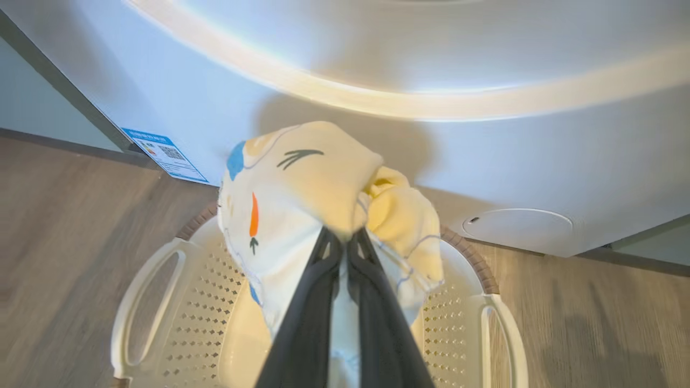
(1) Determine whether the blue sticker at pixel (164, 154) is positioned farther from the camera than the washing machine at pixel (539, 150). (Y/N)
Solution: Y
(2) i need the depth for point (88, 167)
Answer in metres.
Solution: about 0.450 m
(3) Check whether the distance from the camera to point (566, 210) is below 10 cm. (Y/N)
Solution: N
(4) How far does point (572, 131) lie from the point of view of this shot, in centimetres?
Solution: about 17.4 cm
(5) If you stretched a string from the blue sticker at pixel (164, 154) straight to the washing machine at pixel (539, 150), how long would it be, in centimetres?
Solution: about 40.2 cm
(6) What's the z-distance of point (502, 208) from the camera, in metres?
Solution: about 0.289 m
